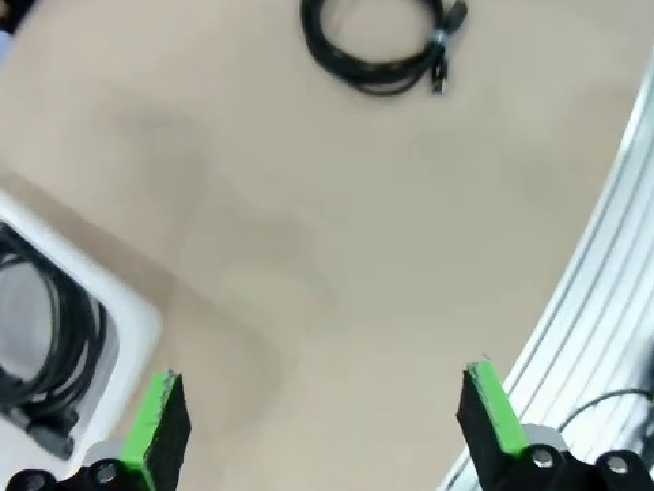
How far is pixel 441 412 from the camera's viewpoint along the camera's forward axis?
1.306 feet

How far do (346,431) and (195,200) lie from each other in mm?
236

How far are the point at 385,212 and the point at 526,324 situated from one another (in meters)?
0.16

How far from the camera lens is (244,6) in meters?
0.42

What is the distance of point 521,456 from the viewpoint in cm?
9.7

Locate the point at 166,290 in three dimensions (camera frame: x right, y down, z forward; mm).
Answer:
(-138, 38, 408)

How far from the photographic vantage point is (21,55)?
424 millimetres

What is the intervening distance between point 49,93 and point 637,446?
2.694 ft

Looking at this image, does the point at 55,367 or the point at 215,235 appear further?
the point at 215,235

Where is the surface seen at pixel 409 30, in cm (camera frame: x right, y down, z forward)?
(7.5, -19.6, 41.5)

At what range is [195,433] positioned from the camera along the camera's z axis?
0.40m

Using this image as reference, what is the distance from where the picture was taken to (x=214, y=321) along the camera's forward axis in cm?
40.6

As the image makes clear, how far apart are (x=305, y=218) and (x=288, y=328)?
0.09 m

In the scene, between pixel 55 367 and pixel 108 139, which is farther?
pixel 108 139

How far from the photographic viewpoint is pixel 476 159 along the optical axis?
0.41m

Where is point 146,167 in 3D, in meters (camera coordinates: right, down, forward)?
(-0.161, -0.069, 0.414)

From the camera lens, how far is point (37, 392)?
1.082ft

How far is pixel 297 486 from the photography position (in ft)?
1.30

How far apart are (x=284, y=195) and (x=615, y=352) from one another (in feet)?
1.51

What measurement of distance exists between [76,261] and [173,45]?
0.23 m
